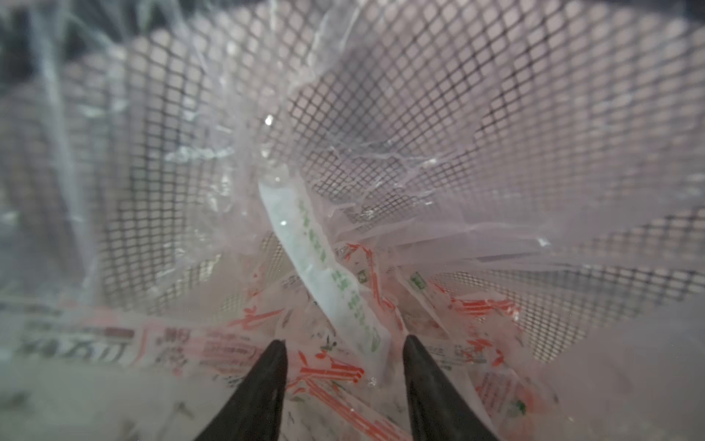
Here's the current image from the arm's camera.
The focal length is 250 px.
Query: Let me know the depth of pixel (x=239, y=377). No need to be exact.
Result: 9 inches
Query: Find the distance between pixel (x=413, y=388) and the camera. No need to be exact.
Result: 3 inches
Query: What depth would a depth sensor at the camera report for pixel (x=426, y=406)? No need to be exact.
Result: 3 inches
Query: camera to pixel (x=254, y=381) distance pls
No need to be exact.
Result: 3 inches
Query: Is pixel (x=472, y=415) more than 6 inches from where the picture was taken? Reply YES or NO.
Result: NO
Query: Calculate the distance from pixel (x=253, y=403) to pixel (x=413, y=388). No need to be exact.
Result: 2 inches
